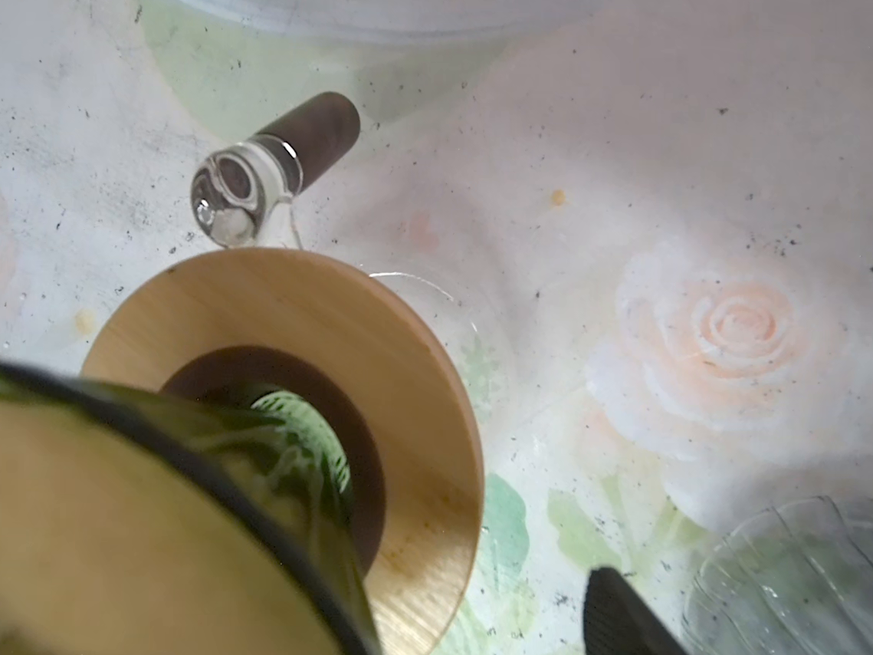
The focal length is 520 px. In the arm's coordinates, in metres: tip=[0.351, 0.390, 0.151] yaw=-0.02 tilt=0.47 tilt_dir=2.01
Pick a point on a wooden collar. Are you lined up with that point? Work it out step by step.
Wooden collar: at (406, 373)
Where the gripper would land: (437, 559)
Gap right in the image ≈ -0.007 m
Gap up in the image ≈ 0.036 m
Image right, in the arm's axes = (cos(yaw), sin(yaw)) = (cos(-0.02), sin(-0.02)) = (1.000, -0.020)
Image up, in the arm's axes = (-sin(yaw), cos(yaw)) = (0.020, 1.000)
Move = gap right · image right + gap up · image up = -0.007 · (1.000, -0.020) + 0.036 · (0.020, 1.000) = (-0.006, 0.036) m
New position = tip + move = (0.351, 0.390) + (-0.006, 0.036) = (0.345, 0.426) m
Distance to move = √((-0.006)² + 0.036²) = 0.036 m
Lined up (within 0.02 m)? 0.036 ≥ 0.02, so no
